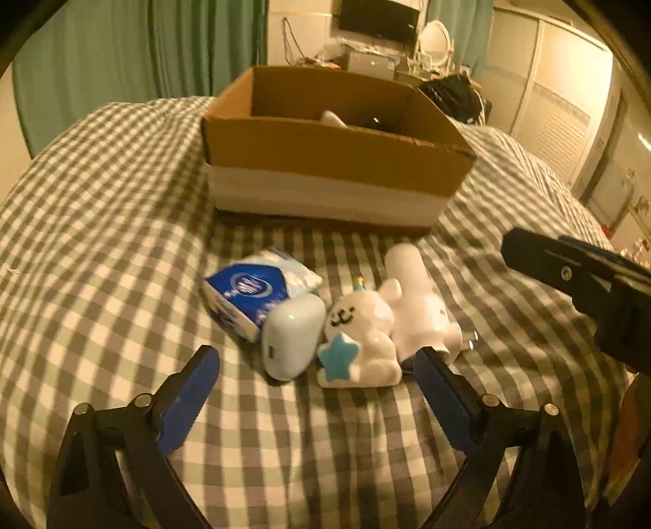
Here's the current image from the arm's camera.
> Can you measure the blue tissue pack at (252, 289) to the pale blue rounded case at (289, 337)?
4.1cm
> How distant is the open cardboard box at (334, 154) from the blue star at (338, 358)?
13.0cm
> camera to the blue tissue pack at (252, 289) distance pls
15.1cm
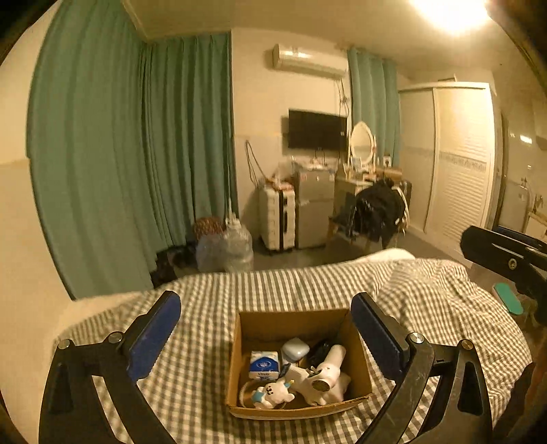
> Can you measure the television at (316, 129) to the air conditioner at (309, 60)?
80.9cm
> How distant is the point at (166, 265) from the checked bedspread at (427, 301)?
200.7cm
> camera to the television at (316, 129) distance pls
205.0cm
